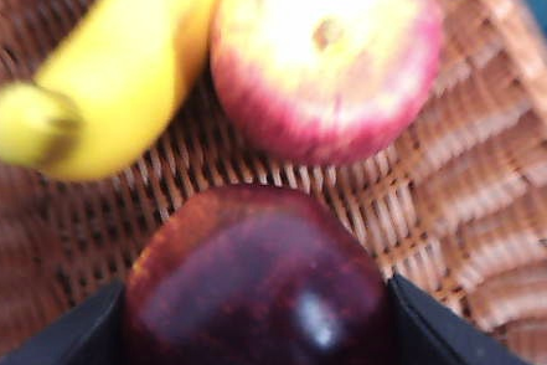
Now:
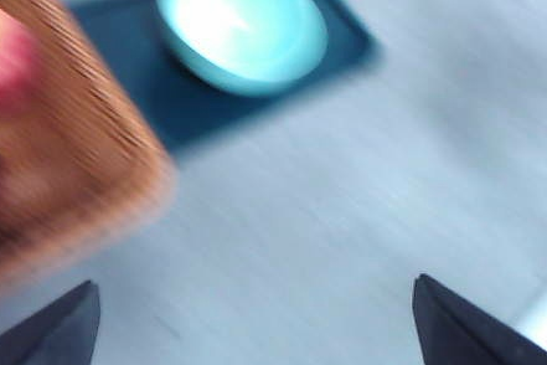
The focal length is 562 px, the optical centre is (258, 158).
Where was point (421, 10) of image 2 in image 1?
out of view
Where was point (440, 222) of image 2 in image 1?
out of view
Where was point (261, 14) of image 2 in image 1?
out of view
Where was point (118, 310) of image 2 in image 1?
out of view
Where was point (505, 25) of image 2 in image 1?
out of view
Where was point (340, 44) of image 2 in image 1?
out of view
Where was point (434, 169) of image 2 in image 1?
out of view
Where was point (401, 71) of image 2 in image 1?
out of view
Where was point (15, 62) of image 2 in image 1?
[411, 86]
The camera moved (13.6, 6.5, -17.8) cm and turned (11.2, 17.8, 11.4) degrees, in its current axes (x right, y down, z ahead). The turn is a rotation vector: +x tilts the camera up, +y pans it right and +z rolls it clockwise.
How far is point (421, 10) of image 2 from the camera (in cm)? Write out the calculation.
Match in image 1: out of view, so can't triangulate
Depth ≈ 59.6 cm
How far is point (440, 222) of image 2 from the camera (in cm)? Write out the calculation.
Match in image 1: out of view, so can't triangulate
Depth ≈ 46.6 cm
